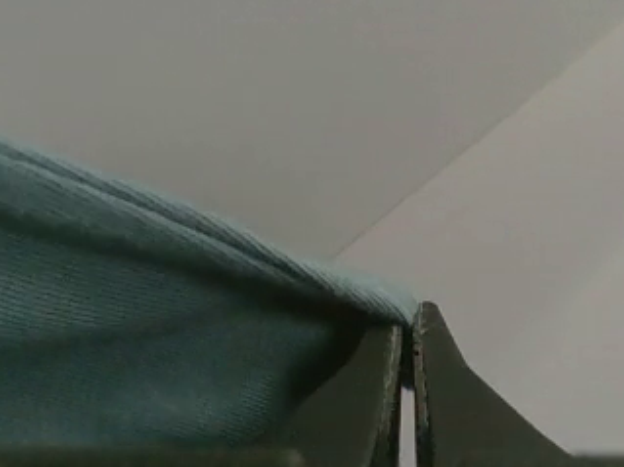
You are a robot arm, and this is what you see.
Which is the closer of the two, the surface at column 110, row 0 or the surface at column 621, row 194? Answer: the surface at column 621, row 194
Which is the closer of the two, the surface at column 83, row 2 or the surface at column 568, row 213? Answer: the surface at column 568, row 213
Which is the closer of the two, the surface at column 427, row 174 or the surface at column 495, row 356? Answer: the surface at column 495, row 356
